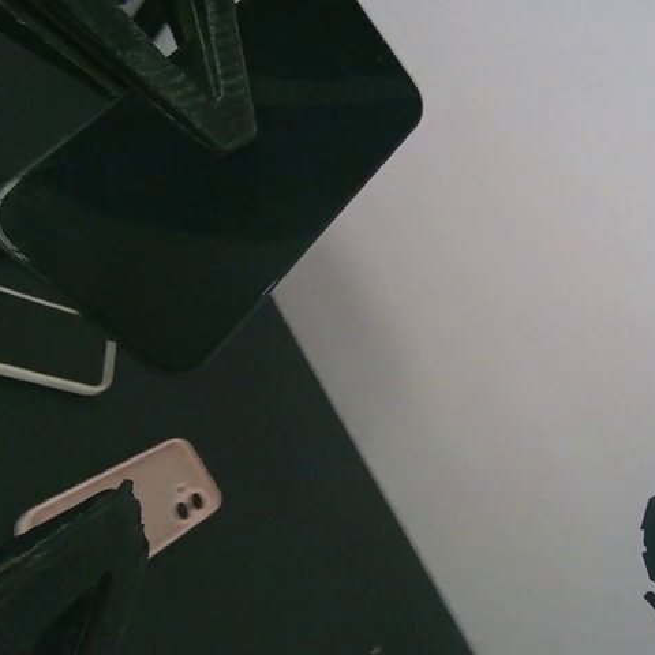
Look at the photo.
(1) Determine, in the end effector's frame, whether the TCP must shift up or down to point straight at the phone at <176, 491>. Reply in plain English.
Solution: In the end effector's frame, pointing straight at the phone at <176, 491> requires the gripper to move down.
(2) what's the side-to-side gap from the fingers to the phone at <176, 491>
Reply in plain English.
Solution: The off-center distance of the phone at <176, 491> from the gripper centerline is 18.5 cm left.
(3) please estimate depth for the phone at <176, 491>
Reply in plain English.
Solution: The camera's distance to the phone at <176, 491> comes out to 46.5 cm.
